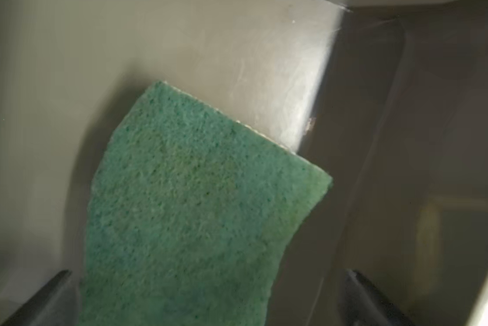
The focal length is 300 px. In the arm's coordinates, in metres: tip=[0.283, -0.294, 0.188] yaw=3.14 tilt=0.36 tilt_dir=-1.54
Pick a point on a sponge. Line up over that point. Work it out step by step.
Sponge: at (202, 198)
Going straight down, the gripper lands at: (212, 278)
Offset right in the picture ≈ -0.003 m
Offset up in the picture ≈ 0.027 m
Picture right, in the arm's axes = (cos(yaw), sin(yaw)) = (cos(3.14), sin(3.14)) = (-1.000, 0.002)
Picture up, in the arm's axes = (-sin(yaw), cos(yaw)) = (-0.002, -1.000)
Move = offset right · picture right + offset up · picture up = -0.003 · (-1.000, 0.002) + 0.027 · (-0.002, -1.000) = (0.003, -0.027) m
Goal = tip + move = (0.283, -0.294) + (0.003, -0.027) = (0.286, -0.321) m
Distance to move = √(0.003² + (-0.027)²) = 0.027 m
Lined up to begin with (within 0.02 m)? 0.027 ≥ 0.02, so no
